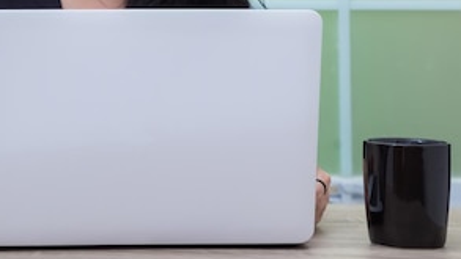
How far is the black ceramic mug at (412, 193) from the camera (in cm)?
219.7
